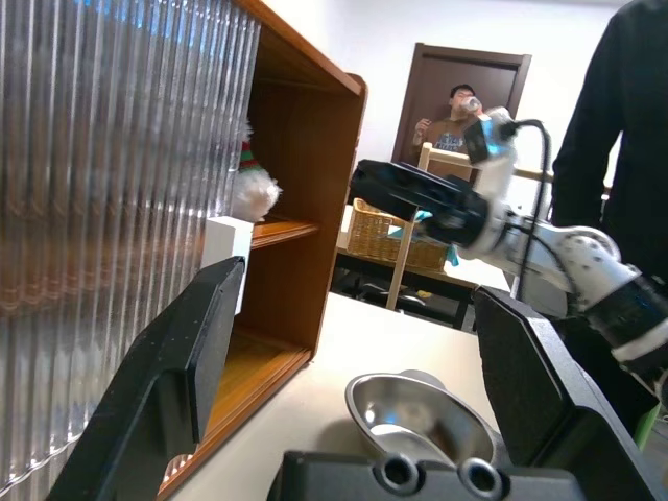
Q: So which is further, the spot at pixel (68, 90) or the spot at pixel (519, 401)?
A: Of the two, the spot at pixel (68, 90) and the spot at pixel (519, 401), the farther is the spot at pixel (68, 90).
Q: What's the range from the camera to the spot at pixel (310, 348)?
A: The image puts the spot at pixel (310, 348) at a depth of 503 mm.
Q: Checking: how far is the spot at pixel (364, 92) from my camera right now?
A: In this image, the depth of the spot at pixel (364, 92) is roughly 416 mm.
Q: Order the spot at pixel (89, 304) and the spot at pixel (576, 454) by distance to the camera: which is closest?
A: The spot at pixel (89, 304) and the spot at pixel (576, 454) differ in depth, and the closer of them is the spot at pixel (576, 454).
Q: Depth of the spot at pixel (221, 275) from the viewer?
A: The distance between the lens and the spot at pixel (221, 275) is 93 mm.
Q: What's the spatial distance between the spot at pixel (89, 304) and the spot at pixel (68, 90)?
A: distance from the spot at pixel (89, 304) to the spot at pixel (68, 90) is roughly 91 mm
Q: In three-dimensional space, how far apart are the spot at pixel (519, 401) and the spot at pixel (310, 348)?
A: Straight-line distance, the spot at pixel (519, 401) to the spot at pixel (310, 348): 434 mm.
